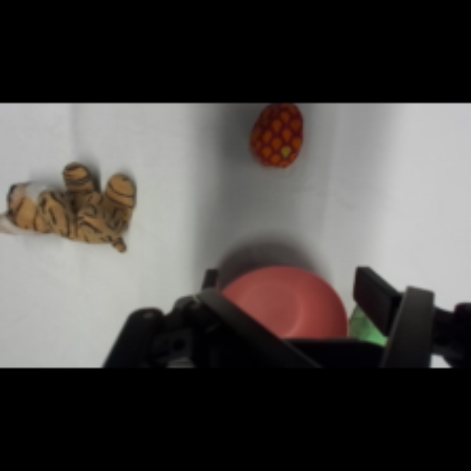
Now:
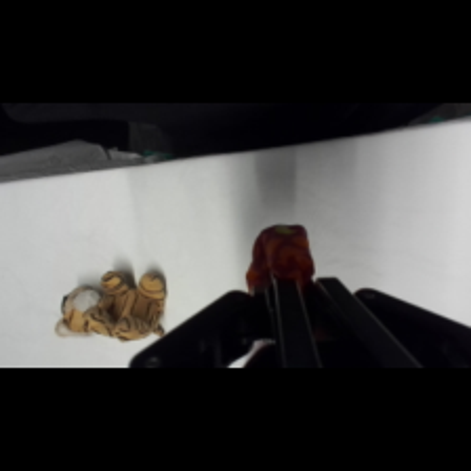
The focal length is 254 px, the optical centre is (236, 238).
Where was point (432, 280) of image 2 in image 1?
[387, 216]
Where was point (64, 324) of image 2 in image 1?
[8, 217]
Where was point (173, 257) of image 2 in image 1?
[148, 164]
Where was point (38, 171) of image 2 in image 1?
out of view
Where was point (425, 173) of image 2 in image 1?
[394, 115]
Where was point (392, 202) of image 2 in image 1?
[364, 138]
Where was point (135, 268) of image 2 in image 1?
[102, 171]
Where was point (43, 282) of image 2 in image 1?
out of view
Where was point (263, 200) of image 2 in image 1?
[250, 116]
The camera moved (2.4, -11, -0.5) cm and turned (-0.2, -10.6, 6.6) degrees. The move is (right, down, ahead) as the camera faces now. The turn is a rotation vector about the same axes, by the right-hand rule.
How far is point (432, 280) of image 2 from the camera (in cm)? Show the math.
Match in image 1: (387, 216)
Lens distortion: small
Without the rotation = (387, 216) rotated by (0.2, 10.6, -6.6) degrees = (455, 189)
Disparity in y = 189 − 280 = -91 px
Pixels from centre = 189 − 238 = -49 px
Depth = (focal length × move down − pixels from centre × move ahead) ÷ disparity = (254 × (-11) − (-49) × (-0.5)) ÷ (-91) = (-2794 − 24.5) ÷ (-91) = -2818.5 ÷ (-91) = 31.0 cm
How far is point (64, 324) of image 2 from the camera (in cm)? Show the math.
Match in image 1: (8, 217)
Lens distortion: small
Without the rotation = (8, 217) rotated by (0.2, 10.6, -6.6) degrees = (81, 239)
Disparity in y = 239 − 324 = -85 px
Pixels from centre = 239 − 238 = 1 px
Depth = (focal length × move down − pixels from centre × move ahead) ÷ disparity = (254 × (-11) − 1 × (-0.5)) ÷ (-85) = (-2794 − (-0.5)) ÷ (-85) = -2793.5 ÷ (-85) = 32.9 cm
